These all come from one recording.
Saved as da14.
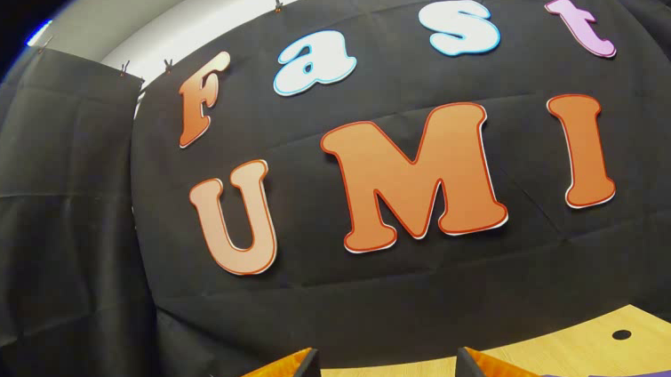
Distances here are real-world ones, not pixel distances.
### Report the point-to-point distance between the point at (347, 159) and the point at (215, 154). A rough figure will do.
7 inches

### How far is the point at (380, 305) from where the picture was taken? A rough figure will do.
10 inches

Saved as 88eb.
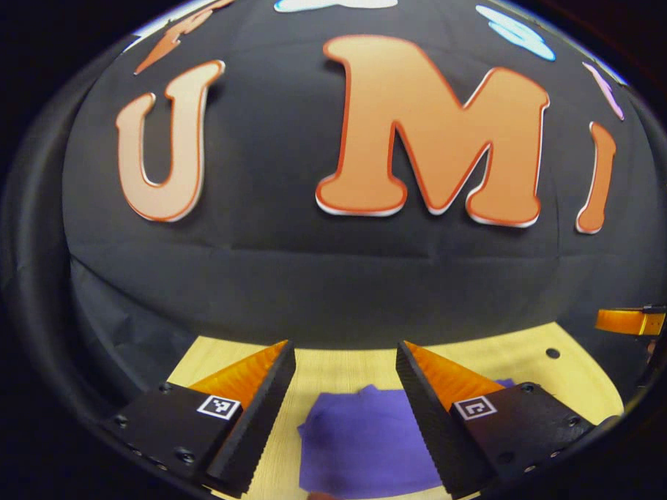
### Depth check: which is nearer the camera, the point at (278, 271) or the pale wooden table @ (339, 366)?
the point at (278, 271)

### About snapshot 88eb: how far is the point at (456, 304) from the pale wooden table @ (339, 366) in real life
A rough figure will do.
10 inches

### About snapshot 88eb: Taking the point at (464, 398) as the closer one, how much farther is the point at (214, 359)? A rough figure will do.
11 inches

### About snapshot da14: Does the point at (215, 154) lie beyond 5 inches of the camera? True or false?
true

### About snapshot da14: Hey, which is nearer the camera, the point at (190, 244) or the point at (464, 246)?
the point at (464, 246)

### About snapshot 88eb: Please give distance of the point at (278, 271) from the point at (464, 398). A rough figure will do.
11 inches

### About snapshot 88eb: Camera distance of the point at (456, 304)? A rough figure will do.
14 inches

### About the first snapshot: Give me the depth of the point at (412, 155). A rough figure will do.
9 inches

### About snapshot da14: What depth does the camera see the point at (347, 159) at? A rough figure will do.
10 inches

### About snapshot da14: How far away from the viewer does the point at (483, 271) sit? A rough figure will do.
9 inches

